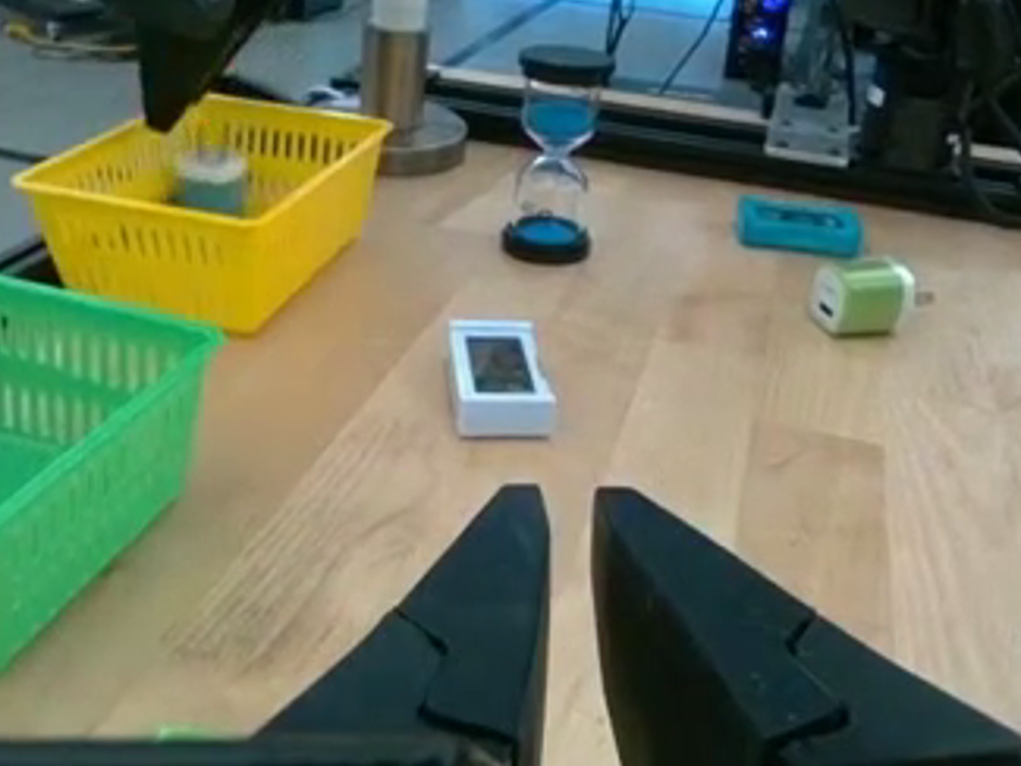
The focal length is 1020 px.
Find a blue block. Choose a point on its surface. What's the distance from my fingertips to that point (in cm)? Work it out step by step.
Where the fingertips would meet: pixel (564, 521), depth ≈ 11.0 cm
Blue block: pixel (815, 227), depth ≈ 53.3 cm
Forward = object depth - fingertip depth = 53.3 - 11.0 = 42.3 cm
Right of the fingertips ≈ 17.1 cm
Down from the fingertips ≈ -8.0 cm
Distance = √(forward² + right² + down²) = √(42.3² + 17.1² + (-8.0)²) = 46.3 cm
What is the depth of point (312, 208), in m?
0.431
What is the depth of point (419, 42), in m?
0.599
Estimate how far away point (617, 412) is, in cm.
38.8
